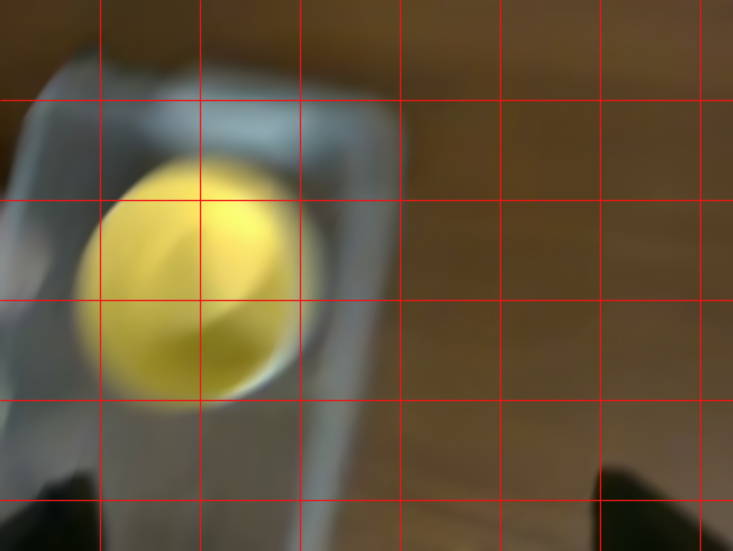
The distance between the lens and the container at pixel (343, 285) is 39.4 centimeters.
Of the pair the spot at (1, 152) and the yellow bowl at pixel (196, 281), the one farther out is the spot at (1, 152).
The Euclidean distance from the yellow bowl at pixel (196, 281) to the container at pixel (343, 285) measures 8.5 centimeters.
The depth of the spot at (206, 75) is 43.1 centimeters.
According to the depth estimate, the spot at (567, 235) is 37.1 centimeters from the camera.
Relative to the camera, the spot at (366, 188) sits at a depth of 39.8 centimeters.
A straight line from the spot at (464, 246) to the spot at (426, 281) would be 2.9 centimeters long.
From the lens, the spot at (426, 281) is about 38.5 centimeters away.
